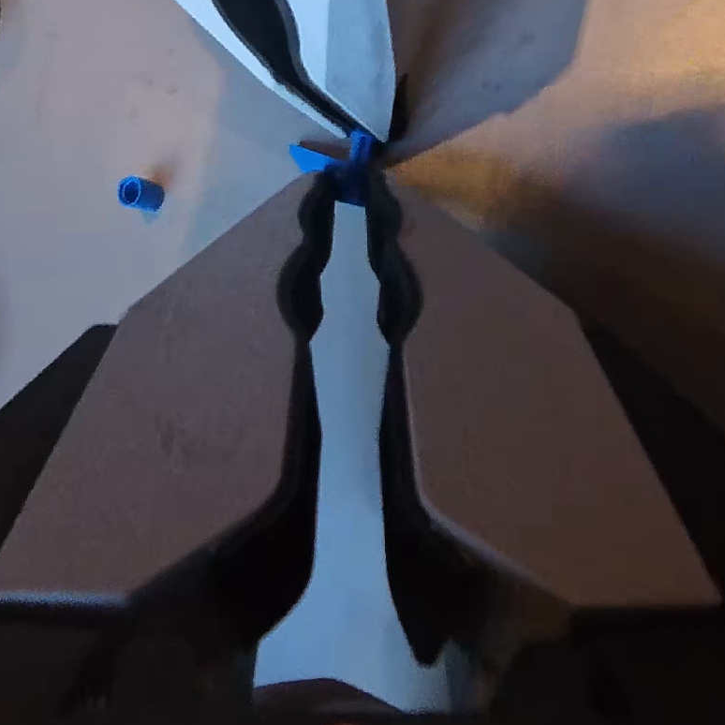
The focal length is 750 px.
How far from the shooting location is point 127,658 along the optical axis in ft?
0.21

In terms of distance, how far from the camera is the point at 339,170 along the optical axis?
0.475ft

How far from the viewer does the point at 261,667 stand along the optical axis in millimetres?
167

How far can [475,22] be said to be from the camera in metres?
0.14

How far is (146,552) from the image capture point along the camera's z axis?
0.07 meters

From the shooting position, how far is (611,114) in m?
0.13

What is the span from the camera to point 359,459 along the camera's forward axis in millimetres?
155

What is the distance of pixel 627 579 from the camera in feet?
0.23

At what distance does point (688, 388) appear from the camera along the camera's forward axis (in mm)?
127
